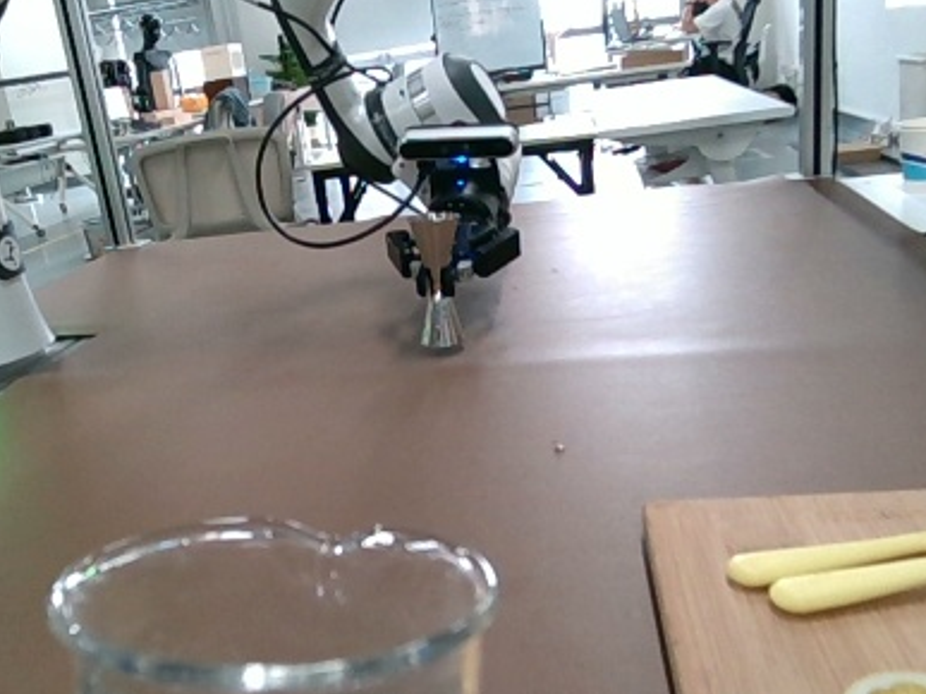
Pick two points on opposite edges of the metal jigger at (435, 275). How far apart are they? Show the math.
Real size ≈ 12.1 cm
Opposite edges: (434, 214), (437, 347)
Apparent size = √((437 − 434)² + (347 − 214)²) = 133 px
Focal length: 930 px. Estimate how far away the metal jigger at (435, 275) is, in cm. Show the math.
Distance = focal length × real size / apparent size = 930 × 12.1 / 133 = 84.6 cm
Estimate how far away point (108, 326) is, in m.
1.121
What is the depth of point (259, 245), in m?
1.494
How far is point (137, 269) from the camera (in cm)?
145.0
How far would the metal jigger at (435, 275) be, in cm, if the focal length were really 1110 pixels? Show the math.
Distance = focal length × real size / apparent size = 1110 × 12.1 / 133 = 101.0 cm
